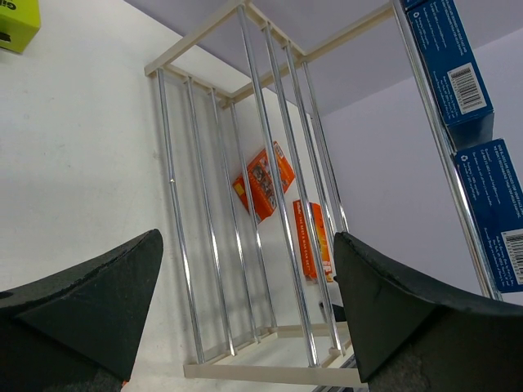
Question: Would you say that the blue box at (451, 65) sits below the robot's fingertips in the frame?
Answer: no

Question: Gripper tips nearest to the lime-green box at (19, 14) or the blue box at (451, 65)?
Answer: the blue box

